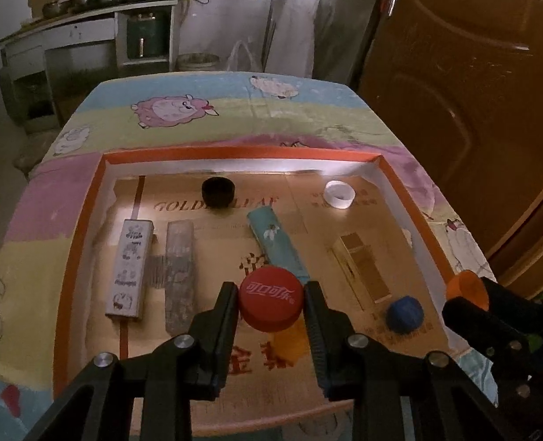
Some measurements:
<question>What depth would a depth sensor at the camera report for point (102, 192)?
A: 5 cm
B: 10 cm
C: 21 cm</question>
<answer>C</answer>
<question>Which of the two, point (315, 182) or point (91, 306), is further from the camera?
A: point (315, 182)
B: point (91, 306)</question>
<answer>A</answer>
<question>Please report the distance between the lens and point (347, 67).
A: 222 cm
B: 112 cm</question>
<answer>B</answer>
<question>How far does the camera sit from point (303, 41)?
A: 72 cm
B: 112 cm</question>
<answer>B</answer>
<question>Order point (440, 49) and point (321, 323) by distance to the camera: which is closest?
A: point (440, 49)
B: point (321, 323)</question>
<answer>B</answer>
